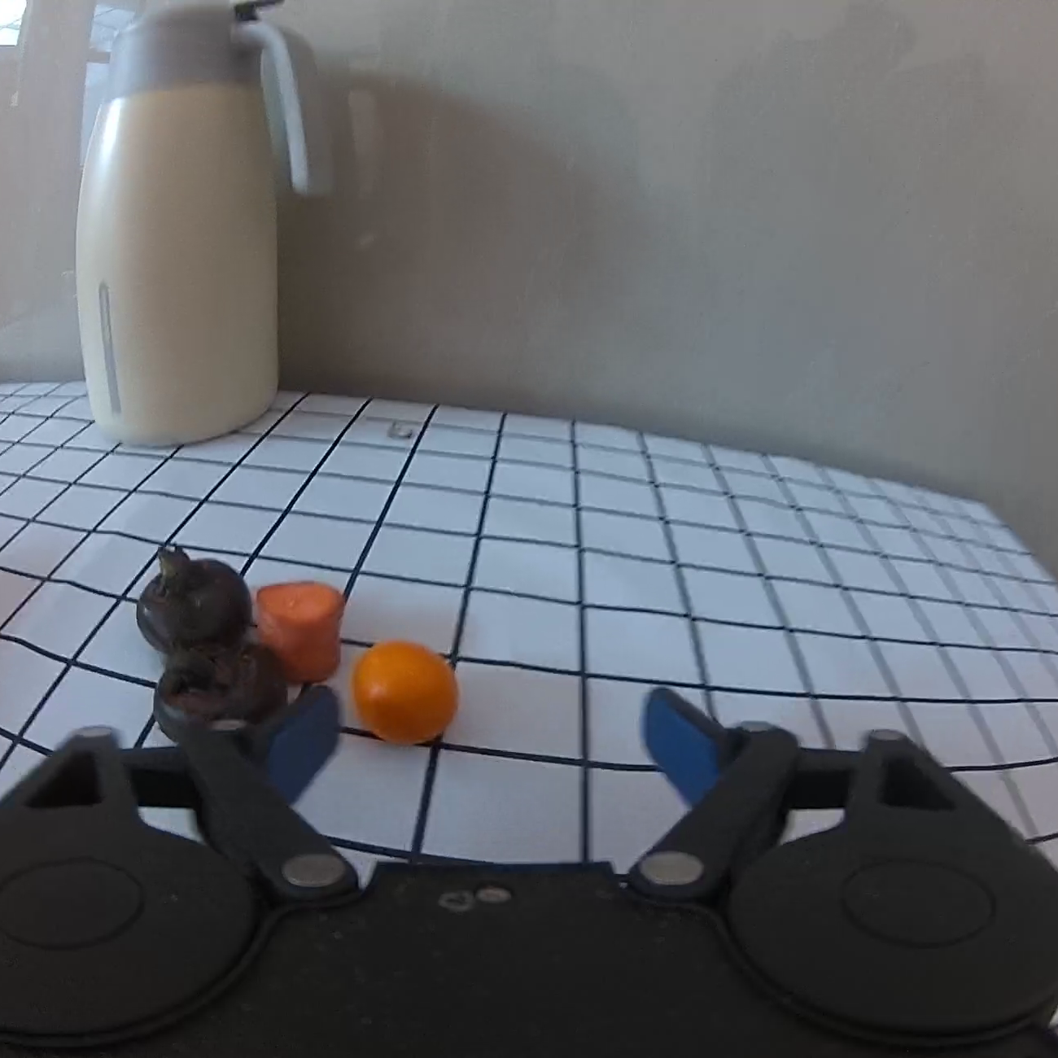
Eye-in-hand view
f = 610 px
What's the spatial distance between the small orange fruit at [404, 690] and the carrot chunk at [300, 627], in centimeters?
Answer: Somewhere around 4.5 centimeters.
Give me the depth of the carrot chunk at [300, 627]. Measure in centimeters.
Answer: 19.2 centimeters, roughly.
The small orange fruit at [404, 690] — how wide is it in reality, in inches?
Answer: Somewhere near 1.3 inches.
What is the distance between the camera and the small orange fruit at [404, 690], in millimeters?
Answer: Somewhere near 173 millimeters.
